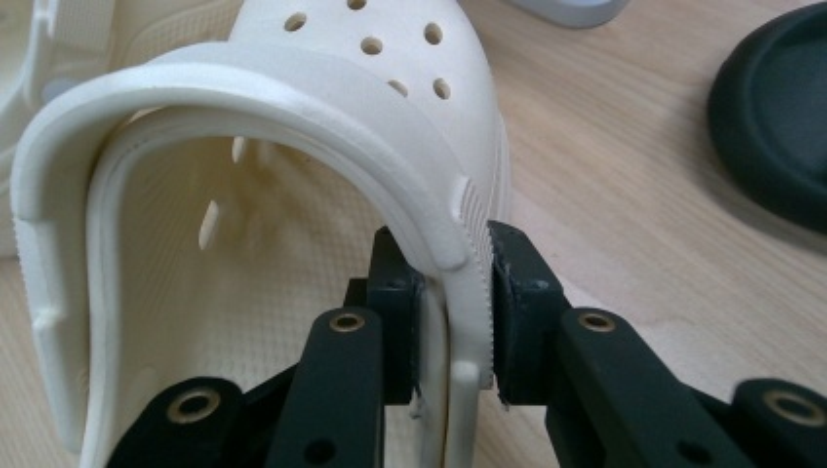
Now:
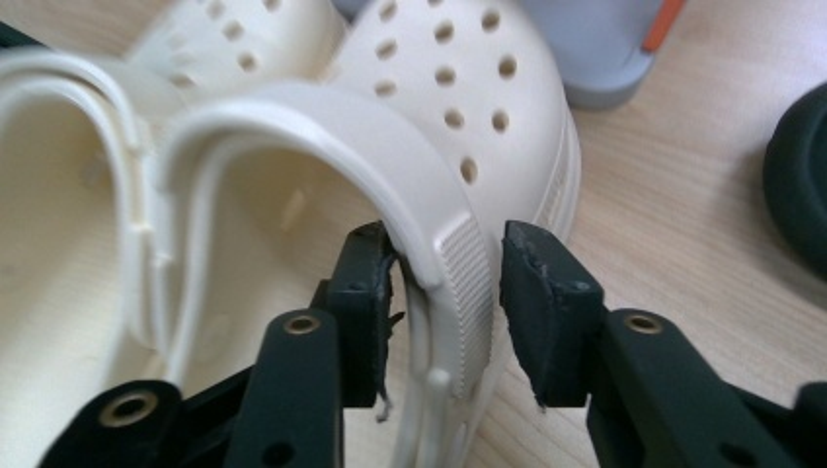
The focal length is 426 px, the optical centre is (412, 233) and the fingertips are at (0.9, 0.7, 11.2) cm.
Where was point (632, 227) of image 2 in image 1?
[586, 136]
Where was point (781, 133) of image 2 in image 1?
[735, 56]
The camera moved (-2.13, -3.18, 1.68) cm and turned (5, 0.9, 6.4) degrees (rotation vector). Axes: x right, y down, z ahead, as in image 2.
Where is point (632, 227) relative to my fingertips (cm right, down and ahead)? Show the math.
Match in image 1: (586, 136)
Lens distortion: small
Corrected for the turn = (586, 136) rotated by (-5, -0.9, -6.4) degrees = (566, 157)
Disparity in y = 157 - 227 = -70 px
Pixels from centre = 157 - 233 = -76 px
Depth = (focal length * move down - pixels from centre * move ahead) / disparity = (426 * (-3.18) - (-76) * 1.68) / (-70) = (-1354.68 - (-127.68)) / (-70) = -1227 / (-70) = 17.5 cm
Right of the camera = (x - centre x) * depth / focal length = (632 - 412) * 17.5 / 426 = 9.0 cm
Down from the camera = (y - centre y) * depth / focal length = (227 - 233) * 17.5 / 426 = -0.2 cm
Offset = (right, down, depth) - fingertips = (9.0, -0.2, 17.5) - (0.9, 0.7, 11.2) = (8.1, -0.9, 6.3) cm
Between the fingers? no
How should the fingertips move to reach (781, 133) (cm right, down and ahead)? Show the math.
Match in image 1: (735, 56)
Lens distortion: small
Corrected for the turn = (735, 56) rotated by (-5, -0.9, -6.4) degrees = (695, 67)
Disparity in x = 695 - 781 = -86 px
Pixels from centre = 695 - 412 = 283 px
Depth = (focal length * move right - pixels from centre * move ahead) / disparity = (426 * (-2.13) - 283 * 1.68) / (-86) = (-907.38 - 475.44) / (-86) = -1382.82 / (-86) = 16.1 cm
Right of the camera = (x - centre x) * depth / focal length = (781 - 412) * 16.1 / 426 = 13.9 cm
Down from the camera = (y - centre y) * depth / focal length = (133 - 233) * 16.1 / 426 = -3.8 cm
Offset = (right, down, depth) - fingertips = (13.9, -3.8, 16.1) - (0.9, 0.7, 11.2) = (13.0, -4.5, 4.9) cm
Between the fingers? no
